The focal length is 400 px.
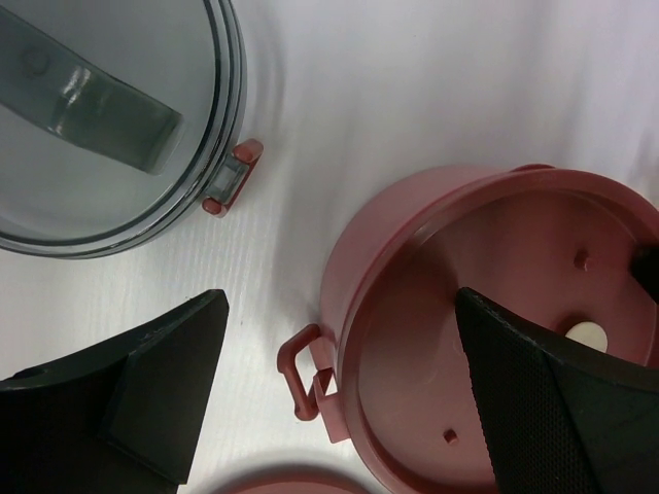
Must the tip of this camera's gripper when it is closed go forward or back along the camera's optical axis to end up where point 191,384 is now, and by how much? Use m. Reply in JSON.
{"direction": "back", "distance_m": 0.033}

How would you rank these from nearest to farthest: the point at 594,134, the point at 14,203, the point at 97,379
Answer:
1. the point at 97,379
2. the point at 14,203
3. the point at 594,134

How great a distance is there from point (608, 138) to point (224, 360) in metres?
0.23

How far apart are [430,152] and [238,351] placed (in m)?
0.14

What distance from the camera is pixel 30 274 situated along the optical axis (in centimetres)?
18.3

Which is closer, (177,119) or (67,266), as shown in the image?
(177,119)

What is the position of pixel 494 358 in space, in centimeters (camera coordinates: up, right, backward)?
(-3.1, 4.4, -11.1)

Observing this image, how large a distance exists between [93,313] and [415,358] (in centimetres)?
15.2

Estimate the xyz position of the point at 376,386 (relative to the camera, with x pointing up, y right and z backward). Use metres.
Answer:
(-0.052, 0.016, -0.151)

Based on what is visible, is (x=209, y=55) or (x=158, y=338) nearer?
(x=158, y=338)

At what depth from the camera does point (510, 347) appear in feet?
0.33

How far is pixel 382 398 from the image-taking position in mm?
152

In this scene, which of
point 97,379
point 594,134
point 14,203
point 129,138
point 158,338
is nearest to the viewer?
point 97,379

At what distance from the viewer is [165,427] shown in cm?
10.0

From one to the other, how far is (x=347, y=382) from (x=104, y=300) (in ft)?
0.42

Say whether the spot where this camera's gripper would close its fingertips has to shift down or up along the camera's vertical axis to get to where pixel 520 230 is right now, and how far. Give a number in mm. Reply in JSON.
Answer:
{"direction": "up", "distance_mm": 26}

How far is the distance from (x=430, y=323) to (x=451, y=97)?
4.37 inches

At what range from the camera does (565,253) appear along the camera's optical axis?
0.15 metres

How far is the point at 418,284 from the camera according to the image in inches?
5.68

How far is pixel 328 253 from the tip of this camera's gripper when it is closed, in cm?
5.5

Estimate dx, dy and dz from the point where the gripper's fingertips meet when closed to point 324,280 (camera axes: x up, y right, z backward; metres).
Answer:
(0.003, -0.006, -0.050)

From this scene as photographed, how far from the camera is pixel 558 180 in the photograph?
13.7 cm

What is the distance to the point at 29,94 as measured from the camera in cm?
11.1

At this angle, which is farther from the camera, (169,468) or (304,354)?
(304,354)

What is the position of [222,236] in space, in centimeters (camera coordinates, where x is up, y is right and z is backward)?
(0.5, -5.3, -19.2)

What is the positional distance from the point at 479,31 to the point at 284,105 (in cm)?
9.8

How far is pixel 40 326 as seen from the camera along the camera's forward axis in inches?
7.44
